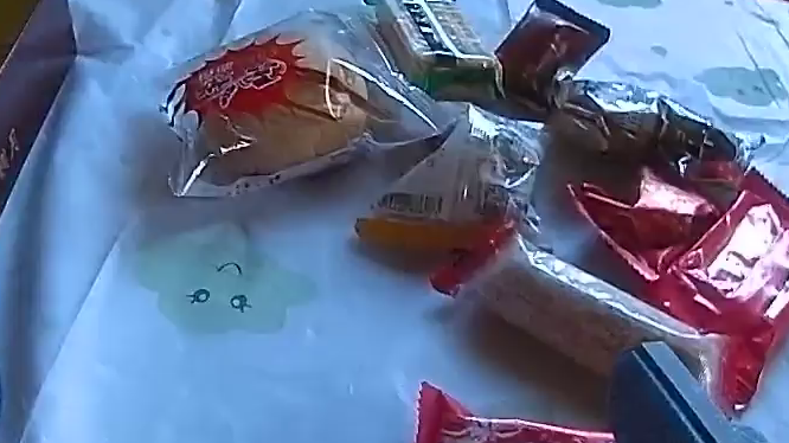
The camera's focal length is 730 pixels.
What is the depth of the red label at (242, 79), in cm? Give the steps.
Actual size ~ 5.3 cm
Opposite edges: (183, 93), (302, 66)
Apparent size = sqrt((302 - 183)**2 + (93 - 66)**2) = 122 px
Distance = focal length * actual size / apparent size = 730 * 5.3 / 122 = 31.7 cm
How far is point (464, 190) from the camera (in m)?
0.284
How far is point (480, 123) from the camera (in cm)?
30.0
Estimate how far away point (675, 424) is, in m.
0.083
